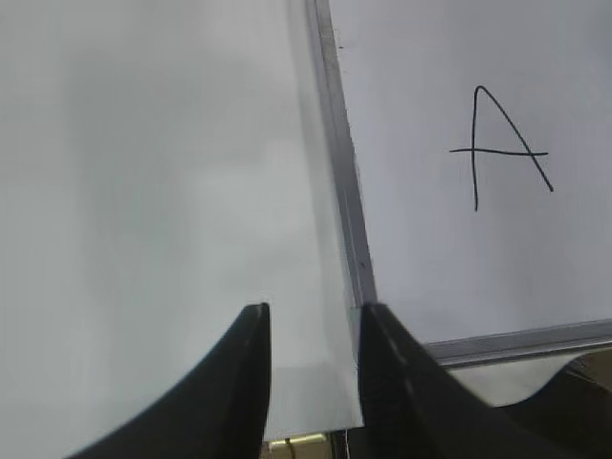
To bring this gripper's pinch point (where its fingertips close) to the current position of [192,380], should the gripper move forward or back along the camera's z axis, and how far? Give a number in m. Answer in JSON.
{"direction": "back", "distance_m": 0.038}

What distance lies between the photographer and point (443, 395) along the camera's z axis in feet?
0.26

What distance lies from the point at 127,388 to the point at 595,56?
0.43 metres

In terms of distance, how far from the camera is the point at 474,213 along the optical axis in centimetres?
34.9

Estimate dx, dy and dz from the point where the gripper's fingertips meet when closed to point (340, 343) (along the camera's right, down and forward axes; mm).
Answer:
(22, 56, 211)

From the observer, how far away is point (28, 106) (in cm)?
36.9

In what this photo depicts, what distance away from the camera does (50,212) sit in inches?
13.83

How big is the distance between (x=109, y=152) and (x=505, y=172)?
300mm

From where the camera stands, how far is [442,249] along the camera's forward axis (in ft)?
1.13

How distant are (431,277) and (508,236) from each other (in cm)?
6.4

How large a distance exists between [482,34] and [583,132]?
0.356 feet

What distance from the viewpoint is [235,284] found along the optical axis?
34.0cm

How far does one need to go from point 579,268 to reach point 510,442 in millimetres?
322

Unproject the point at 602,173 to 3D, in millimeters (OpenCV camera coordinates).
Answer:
(222, -30, 355)

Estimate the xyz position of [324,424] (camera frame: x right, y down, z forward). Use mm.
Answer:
(13, 142, 320)

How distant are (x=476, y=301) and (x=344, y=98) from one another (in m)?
0.18

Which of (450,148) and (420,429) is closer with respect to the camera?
(420,429)

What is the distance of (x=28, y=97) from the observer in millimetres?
371

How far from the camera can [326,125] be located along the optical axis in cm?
36.4

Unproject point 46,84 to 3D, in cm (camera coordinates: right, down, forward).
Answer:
(-20.4, -10.2, 37.3)

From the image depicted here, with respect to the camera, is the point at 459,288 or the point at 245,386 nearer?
the point at 245,386

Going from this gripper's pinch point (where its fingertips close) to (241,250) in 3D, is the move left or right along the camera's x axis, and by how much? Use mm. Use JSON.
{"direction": "left", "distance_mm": 50}

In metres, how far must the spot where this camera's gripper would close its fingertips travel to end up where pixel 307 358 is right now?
0.22

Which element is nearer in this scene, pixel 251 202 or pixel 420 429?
pixel 420 429

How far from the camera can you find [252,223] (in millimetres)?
350
